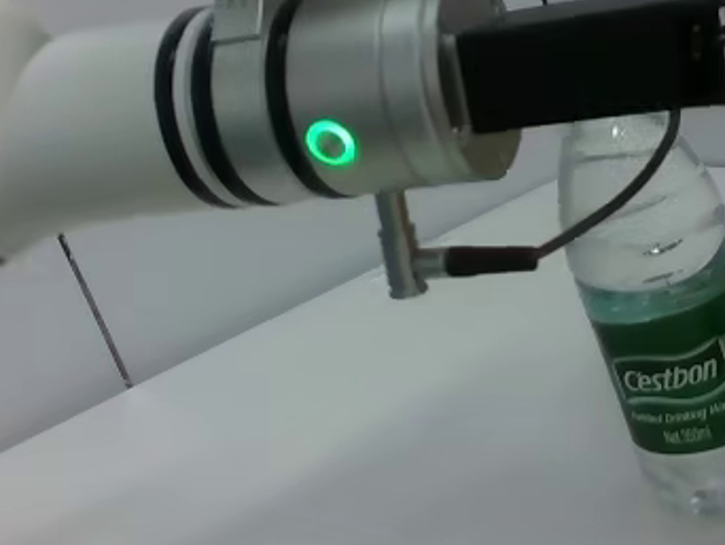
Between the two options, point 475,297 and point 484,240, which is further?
point 484,240

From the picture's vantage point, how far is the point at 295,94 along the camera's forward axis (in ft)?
1.22

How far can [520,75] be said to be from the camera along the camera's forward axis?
346mm

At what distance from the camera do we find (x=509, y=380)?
2.172 feet

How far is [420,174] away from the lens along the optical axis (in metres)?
0.37

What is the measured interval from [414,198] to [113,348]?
0.25 m

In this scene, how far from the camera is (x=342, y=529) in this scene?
578 millimetres

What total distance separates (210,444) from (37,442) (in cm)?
18.2

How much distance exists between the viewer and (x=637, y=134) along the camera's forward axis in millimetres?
441

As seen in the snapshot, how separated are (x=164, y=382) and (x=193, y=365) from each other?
0.02 metres

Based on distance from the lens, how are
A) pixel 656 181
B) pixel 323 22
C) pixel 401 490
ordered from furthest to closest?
1. pixel 401 490
2. pixel 656 181
3. pixel 323 22

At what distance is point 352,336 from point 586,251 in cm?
38.6

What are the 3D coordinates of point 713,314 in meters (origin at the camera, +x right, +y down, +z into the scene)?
(0.122, 0.015, 0.444)

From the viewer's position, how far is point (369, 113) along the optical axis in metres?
0.36

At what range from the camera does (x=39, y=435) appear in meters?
0.88

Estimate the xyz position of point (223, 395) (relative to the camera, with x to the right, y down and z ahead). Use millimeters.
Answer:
(-87, 77, 813)

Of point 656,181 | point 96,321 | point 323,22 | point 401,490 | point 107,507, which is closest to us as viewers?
point 323,22

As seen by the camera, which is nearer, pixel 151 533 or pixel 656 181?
pixel 656 181

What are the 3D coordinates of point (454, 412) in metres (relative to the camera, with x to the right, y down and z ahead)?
(0.047, 0.071, 0.651)

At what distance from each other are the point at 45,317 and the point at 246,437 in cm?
22.9

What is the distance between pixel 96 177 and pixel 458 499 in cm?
23.4

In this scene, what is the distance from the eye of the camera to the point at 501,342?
720mm
